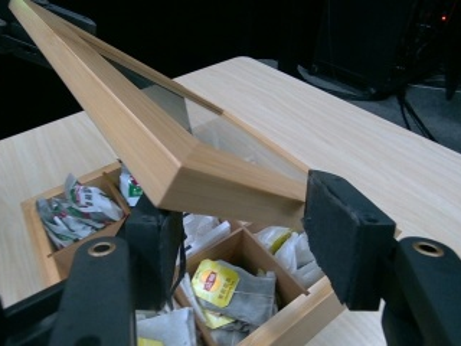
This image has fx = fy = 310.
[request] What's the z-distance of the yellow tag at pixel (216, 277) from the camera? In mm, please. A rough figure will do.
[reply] 236
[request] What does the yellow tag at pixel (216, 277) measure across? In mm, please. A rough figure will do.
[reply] 31
